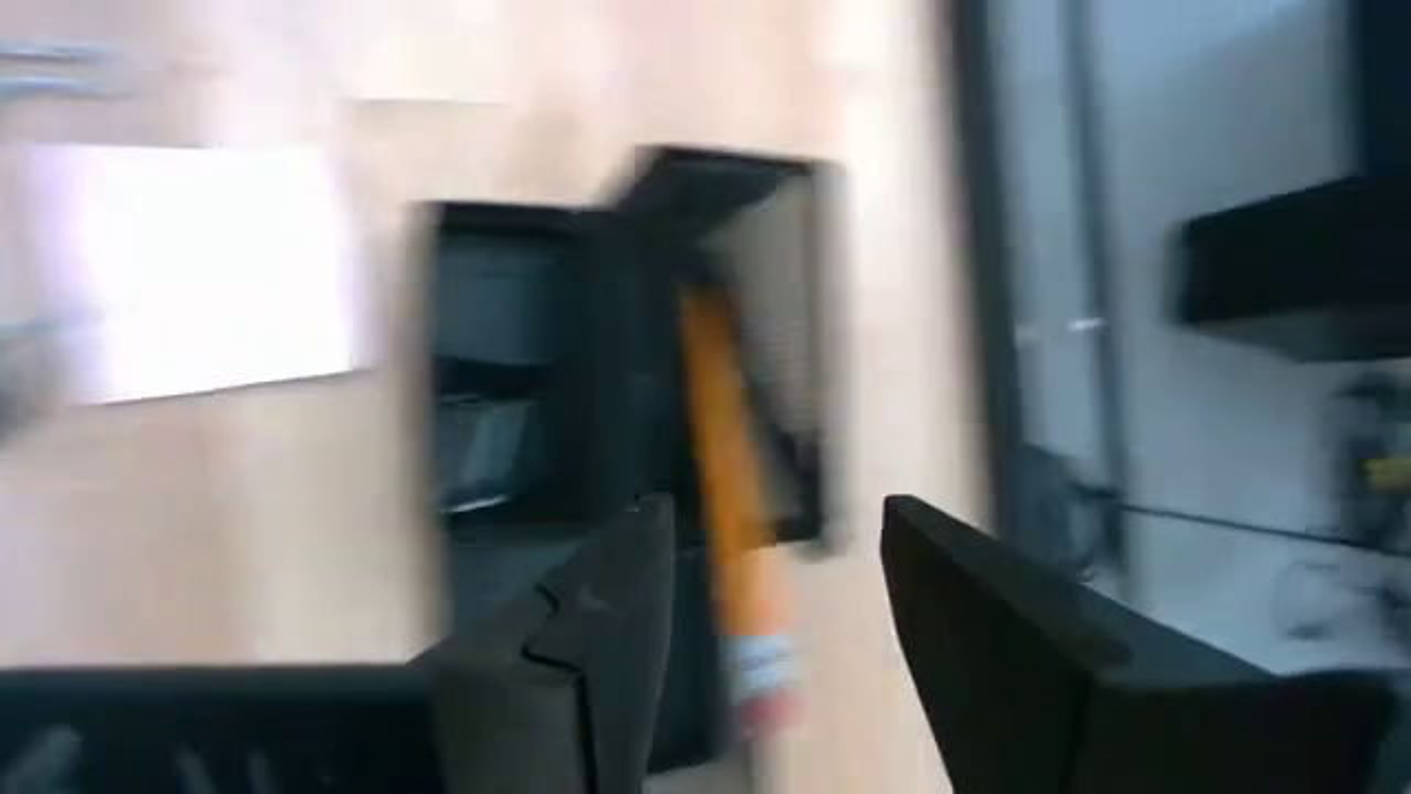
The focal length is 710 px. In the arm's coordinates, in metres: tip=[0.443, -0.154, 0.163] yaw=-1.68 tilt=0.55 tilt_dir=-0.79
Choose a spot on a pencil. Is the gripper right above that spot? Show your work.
Pencil: at (728, 497)
Where the gripper would land: (586, 476)
Gap right in the picture ≈ 0.024 m
Gap up in the picture ≈ -0.002 m
Picture right, in the arm's axes = (cos(yaw), sin(yaw)) = (cos(-1.68), sin(-1.68)) = (-0.109, -0.994)
Picture up, in the arm's axes = (-sin(yaw), cos(yaw)) = (0.994, -0.109)
Move = gap right * picture right + gap up * picture up = 0.024 * (-0.109, -0.994) + (-0.002) * (0.994, -0.109) = (-0.005, -0.024) m
New position = tip + move = (0.443, -0.154) + (-0.005, -0.024) = (0.438, -0.178) m
Length of the move = sqrt((-0.005)^2 + (-0.024)^2) = 0.025 m
Lined up (within 0.02 m)? 0.025 >= 0.02, so no
